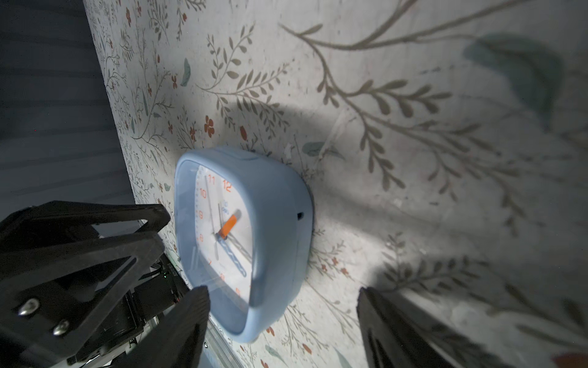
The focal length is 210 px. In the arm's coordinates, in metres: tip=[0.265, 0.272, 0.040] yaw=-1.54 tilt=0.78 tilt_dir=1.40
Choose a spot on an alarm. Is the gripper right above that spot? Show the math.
Alarm: at (219, 187)
Where the gripper would land: (327, 261)
Gap right in the picture: about -0.080 m
Gap up in the picture: about 0.026 m
Picture right, in the arm's axes = (cos(yaw), sin(yaw)) = (cos(-1.54), sin(-1.54)) = (0.031, -1.000)
Picture up, in the arm's axes = (-sin(yaw), cos(yaw)) = (1.000, 0.031)
Move = gap right * picture right + gap up * picture up = -0.080 * (0.031, -1.000) + 0.026 * (1.000, 0.031) = (0.024, 0.081) m
New position = tip + move = (0.265, 0.272) + (0.024, 0.081) = (0.289, 0.353) m
Distance to move = sqrt(0.024^2 + 0.081^2) = 0.084 m
Lined up (within 0.02 m)? 0.084 >= 0.02, so no
